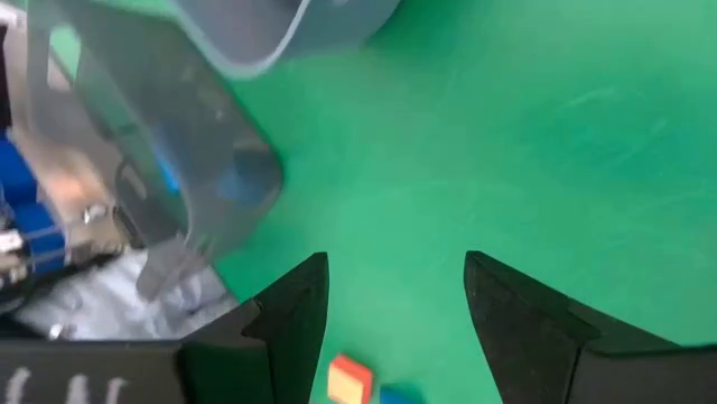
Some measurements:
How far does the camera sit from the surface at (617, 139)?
14.5 centimetres
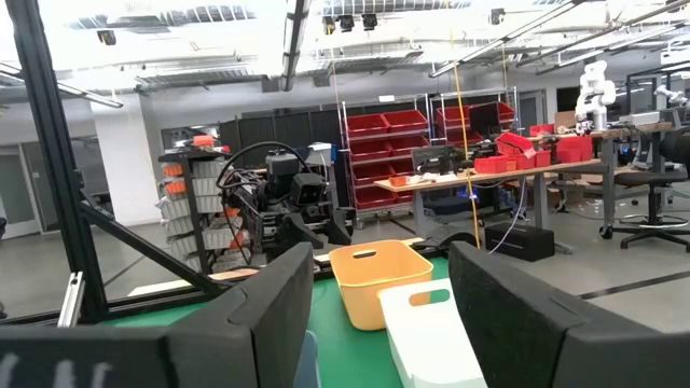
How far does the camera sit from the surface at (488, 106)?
350.6 centimetres
